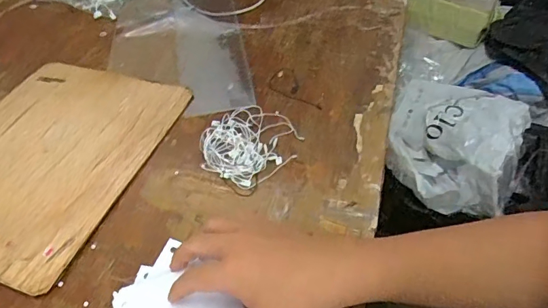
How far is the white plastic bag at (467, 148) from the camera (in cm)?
90.0
